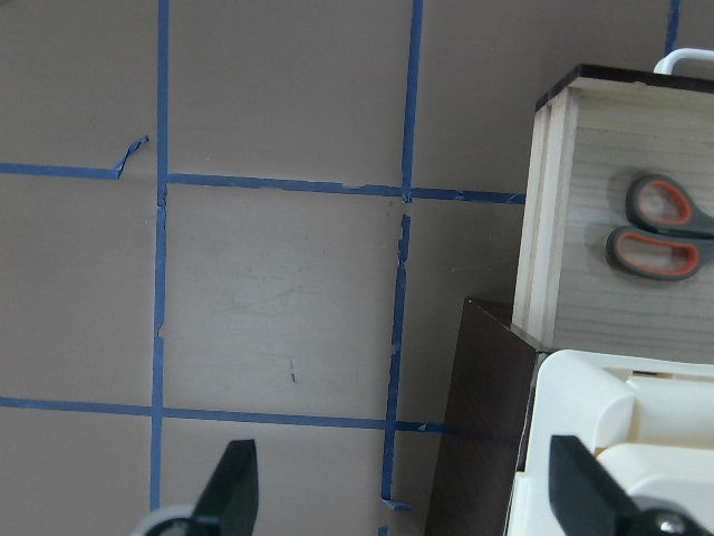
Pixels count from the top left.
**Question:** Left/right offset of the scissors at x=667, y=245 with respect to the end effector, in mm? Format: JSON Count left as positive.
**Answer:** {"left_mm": -224}

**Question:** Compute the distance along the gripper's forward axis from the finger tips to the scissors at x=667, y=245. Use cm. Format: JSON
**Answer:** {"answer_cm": 24.1}

